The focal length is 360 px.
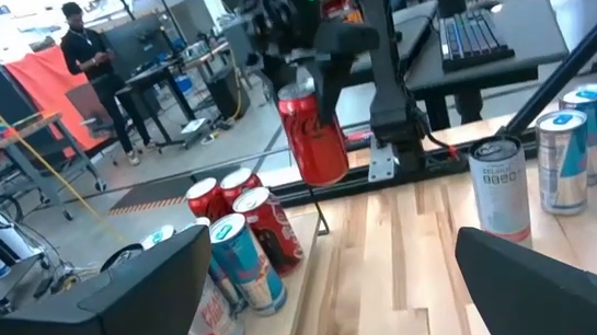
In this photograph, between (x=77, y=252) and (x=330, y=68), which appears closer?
(x=330, y=68)

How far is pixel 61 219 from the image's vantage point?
149.99 inches

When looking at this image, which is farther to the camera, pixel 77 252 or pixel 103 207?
pixel 103 207

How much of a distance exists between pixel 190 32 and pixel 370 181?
16.832ft

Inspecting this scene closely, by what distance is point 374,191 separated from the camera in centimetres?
68.9

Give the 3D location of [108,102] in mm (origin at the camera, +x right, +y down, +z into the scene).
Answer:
(-2153, -739, 4056)

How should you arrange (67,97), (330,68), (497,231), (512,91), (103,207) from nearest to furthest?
(330,68), (497,231), (512,91), (103,207), (67,97)

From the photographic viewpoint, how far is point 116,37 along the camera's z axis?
3879mm

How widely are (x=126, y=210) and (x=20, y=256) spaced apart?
0.880m

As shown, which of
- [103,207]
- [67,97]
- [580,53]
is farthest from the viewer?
[67,97]

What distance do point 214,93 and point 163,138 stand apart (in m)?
0.875

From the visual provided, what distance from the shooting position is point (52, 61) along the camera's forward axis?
465.5 centimetres

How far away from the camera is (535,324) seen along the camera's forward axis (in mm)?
73

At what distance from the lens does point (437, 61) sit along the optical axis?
3.173 ft

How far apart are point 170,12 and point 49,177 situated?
2.684m

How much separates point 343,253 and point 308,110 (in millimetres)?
275

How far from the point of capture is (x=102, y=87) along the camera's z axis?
3959 millimetres

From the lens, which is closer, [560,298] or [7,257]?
[560,298]

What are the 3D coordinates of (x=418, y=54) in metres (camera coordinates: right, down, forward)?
(0.362, -0.340, 1.068)

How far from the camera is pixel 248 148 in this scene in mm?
3553

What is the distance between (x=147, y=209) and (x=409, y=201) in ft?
9.905

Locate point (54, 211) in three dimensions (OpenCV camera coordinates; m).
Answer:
(-2.843, 0.518, 4.105)

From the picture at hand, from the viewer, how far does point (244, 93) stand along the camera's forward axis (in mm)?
4766
